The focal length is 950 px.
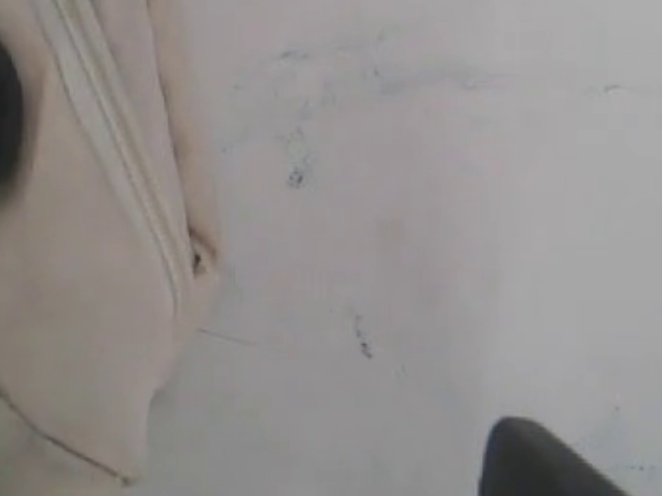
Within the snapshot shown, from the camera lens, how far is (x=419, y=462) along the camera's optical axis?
351 mm

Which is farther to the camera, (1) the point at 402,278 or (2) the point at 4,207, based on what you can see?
(1) the point at 402,278

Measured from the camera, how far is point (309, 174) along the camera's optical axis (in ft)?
1.24

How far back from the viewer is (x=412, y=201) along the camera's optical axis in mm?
374

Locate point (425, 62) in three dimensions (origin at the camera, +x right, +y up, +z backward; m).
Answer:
(0.038, 0.075, -0.387)

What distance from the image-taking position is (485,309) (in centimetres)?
36.4

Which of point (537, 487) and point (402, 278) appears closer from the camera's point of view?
point (537, 487)

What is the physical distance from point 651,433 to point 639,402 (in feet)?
0.04

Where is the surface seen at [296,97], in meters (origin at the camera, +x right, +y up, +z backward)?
(-0.014, 0.061, -0.385)

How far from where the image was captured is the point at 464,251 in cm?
36.9

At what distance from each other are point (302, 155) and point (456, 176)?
0.199 ft

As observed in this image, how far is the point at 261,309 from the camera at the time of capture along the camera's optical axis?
0.36 m

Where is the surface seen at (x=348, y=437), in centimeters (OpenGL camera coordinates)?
(0.6, -6.9, -35.3)

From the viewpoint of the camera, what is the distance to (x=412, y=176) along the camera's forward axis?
376 mm

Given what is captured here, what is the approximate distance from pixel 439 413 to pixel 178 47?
0.580 ft

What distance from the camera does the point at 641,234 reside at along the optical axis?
369mm

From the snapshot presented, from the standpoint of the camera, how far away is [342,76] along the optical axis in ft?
1.27

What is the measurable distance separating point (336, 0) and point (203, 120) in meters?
0.07

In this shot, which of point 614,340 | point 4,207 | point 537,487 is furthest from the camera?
point 614,340

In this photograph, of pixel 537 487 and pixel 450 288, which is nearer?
pixel 537 487

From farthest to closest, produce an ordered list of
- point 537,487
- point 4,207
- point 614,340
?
point 614,340 > point 4,207 > point 537,487

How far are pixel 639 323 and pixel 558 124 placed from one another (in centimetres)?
8.1

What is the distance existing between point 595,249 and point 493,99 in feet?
0.23
